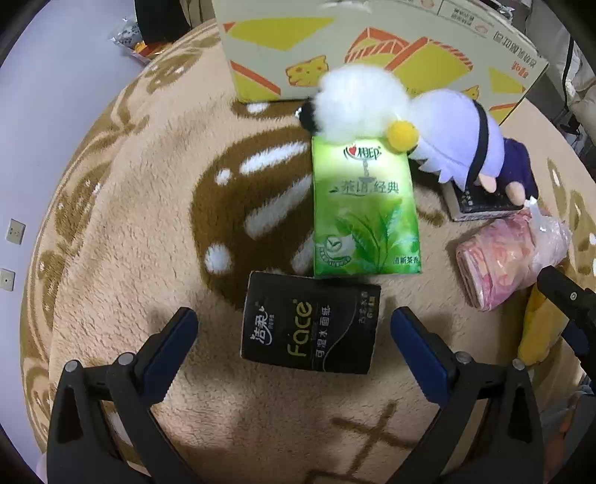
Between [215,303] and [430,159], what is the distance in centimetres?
14.2

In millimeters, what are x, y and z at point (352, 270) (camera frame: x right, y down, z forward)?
(25, 12, 100)

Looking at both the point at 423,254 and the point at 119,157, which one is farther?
the point at 119,157

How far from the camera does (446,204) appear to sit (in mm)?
134

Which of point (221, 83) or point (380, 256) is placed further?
point (221, 83)

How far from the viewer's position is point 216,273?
0.414ft

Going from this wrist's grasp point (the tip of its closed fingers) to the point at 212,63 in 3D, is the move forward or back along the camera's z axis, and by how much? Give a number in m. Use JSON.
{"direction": "forward", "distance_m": 0.046}

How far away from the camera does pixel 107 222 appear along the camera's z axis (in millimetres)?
134

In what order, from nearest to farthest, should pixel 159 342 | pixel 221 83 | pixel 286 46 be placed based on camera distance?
pixel 159 342 → pixel 286 46 → pixel 221 83

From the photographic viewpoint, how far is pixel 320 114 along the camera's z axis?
10.2 cm

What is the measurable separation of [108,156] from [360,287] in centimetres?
25.5

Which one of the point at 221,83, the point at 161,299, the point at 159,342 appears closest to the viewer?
the point at 159,342

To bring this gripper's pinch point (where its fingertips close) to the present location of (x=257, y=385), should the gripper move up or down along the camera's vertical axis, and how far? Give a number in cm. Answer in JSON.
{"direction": "down", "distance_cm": 4.7}

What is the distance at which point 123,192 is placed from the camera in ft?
0.454

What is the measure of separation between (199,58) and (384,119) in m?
0.238

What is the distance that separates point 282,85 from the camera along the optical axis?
0.428 ft

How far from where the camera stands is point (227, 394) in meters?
0.111

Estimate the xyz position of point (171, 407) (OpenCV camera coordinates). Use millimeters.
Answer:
(-82, 109, 107)

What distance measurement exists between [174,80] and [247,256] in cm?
22.0

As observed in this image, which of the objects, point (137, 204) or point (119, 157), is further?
point (119, 157)

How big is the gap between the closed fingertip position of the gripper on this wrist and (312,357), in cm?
3.8

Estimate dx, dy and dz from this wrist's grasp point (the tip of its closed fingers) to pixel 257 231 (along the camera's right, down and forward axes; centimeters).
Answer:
(-2.1, -4.1, 0.0)

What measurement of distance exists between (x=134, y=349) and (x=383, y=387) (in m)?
0.162

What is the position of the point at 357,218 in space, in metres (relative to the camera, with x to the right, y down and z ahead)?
(0.028, -0.011, 0.102)

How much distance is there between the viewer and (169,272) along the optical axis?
12.8 centimetres

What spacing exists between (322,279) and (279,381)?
0.214ft

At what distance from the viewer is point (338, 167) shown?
10.8 cm
